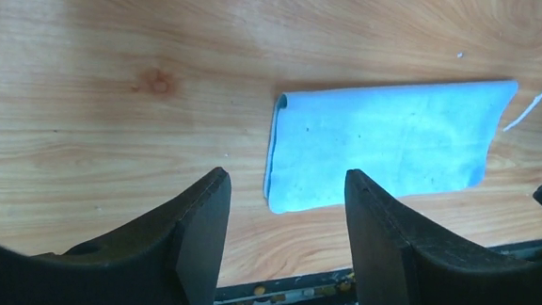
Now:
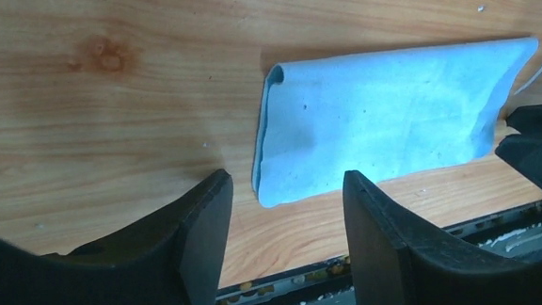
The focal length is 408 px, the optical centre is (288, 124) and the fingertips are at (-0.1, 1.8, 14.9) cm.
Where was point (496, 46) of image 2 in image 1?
[476, 87]
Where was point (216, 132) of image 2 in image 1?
[235, 145]
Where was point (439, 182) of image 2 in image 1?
[436, 207]
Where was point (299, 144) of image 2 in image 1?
[303, 160]
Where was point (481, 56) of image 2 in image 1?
[462, 94]
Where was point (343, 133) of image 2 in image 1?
[342, 153]
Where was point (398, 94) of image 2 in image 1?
[389, 123]
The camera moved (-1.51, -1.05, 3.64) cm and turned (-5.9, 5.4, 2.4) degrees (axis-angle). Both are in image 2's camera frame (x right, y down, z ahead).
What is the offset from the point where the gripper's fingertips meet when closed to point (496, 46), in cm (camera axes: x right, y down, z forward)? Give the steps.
Match in image 1: (476, 87)
Lens distortion: small
With the camera's turn undone = (476, 87) rotated by (5.9, -5.4, -2.4) degrees = (431, 39)
Shift in x = 431 - 496 = -65 px
Pixels from centre = 431 - 288 = 143 px
Depth = (focal length * move right - pixels from centre * move ahead) / shift = (408 * (-1.51) - 143 * 3.64) / (-65) = (-616.08 - 520.52) / (-65) = -1136.6 / (-65) = 17.5 cm
Right of the camera = (x - centre x) * depth / focal length = (496 - 288) * 17.5 / 408 = 8.9 cm
Down from the camera = (y - centre y) * depth / focal length = (46 - 124) * 17.5 / 408 = -3.3 cm
Offset = (right, down, depth) - fingertips = (8.9, -3.3, 17.5) - (-0.1, 1.8, 14.9) = (9.0, -5.1, 2.6) cm
Would closing now pinch that exact spot? no
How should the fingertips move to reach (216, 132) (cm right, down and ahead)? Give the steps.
Match in image 1: (235, 145)
Lens distortion: small
With the camera's turn undone = (235, 145) rotated by (5.9, -5.4, -2.4) degrees = (195, 106)
Shift in y = 106 - 132 = -26 px
Pixels from centre = 106 - 124 = -18 px
Depth = (focal length * move down - pixels from centre * move ahead) / shift = (408 * (-1.05) - (-18) * 3.64) / (-26) = (-428.4 - (-65.52)) / (-26) = -362.88 / (-26) = 14.0 cm
Right of the camera = (x - centre x) * depth / focal length = (216 - 288) * 14.0 / 408 = -2.5 cm
Down from the camera = (y - centre y) * depth / focal length = (132 - 124) * 14.0 / 408 = 0.3 cm
Offset = (right, down, depth) - fingertips = (-2.5, 0.3, 14.0) - (-0.1, 1.8, 14.9) = (-2.4, -1.5, -0.9) cm
Would closing now pinch that exact spot? maybe
